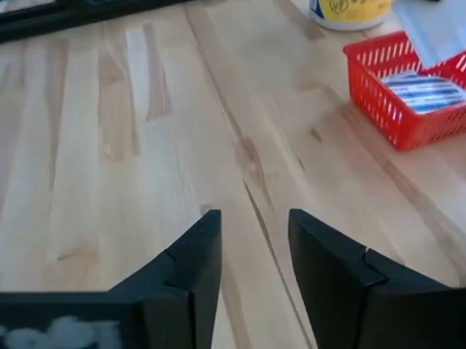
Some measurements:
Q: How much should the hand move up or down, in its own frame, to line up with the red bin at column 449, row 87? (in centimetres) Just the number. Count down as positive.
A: -2.6
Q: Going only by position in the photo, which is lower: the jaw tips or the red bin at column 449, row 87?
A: The jaw tips
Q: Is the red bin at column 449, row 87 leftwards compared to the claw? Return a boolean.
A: False
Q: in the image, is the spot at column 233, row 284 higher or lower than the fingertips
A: Lower
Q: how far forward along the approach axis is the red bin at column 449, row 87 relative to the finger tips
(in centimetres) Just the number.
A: 23.6
